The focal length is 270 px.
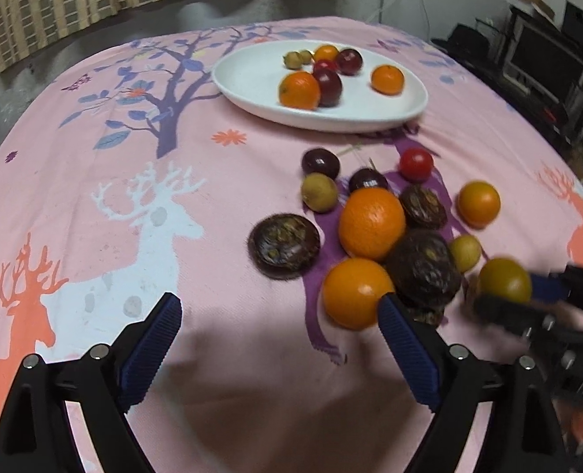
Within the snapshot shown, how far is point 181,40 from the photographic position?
15.96 inches

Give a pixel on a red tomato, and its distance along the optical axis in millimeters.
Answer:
(416, 164), 204 millimeters

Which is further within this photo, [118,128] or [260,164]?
[118,128]

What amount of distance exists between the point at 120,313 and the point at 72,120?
0.31 meters

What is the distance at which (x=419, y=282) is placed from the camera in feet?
0.38

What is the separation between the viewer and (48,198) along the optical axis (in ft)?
0.59

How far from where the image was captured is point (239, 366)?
131 millimetres

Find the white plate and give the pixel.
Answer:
(265, 98)

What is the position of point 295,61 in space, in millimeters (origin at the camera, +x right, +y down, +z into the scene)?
(8, -230, 304)

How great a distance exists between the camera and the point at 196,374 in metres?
0.13

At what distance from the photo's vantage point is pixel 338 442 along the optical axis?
4.25 inches

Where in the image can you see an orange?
(355, 291)

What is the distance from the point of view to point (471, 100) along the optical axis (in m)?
0.32

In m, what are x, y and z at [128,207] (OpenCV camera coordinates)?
(-0.128, -0.022, 0.185)

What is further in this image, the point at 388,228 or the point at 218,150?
the point at 218,150

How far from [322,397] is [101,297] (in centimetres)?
14.9

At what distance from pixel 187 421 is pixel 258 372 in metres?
0.05

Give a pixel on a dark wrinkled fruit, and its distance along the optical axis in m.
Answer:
[285,245], 0.152 m

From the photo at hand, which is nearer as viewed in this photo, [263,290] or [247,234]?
[263,290]

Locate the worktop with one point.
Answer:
(106, 208)

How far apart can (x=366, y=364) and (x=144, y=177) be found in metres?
0.22

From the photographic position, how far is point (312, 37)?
42.7 cm
